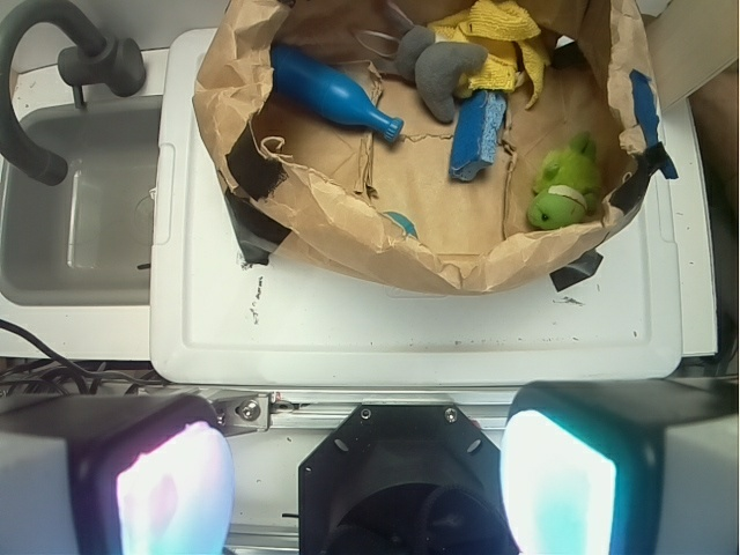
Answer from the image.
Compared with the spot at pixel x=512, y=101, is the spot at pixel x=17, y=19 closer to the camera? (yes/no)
yes

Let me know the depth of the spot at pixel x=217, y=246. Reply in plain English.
The depth is 29.4 centimetres.

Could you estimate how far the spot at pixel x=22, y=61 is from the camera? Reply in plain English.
The camera is 32.9 centimetres from the spot at pixel x=22, y=61.

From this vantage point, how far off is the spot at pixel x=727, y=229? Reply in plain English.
It's 28.3 centimetres away.

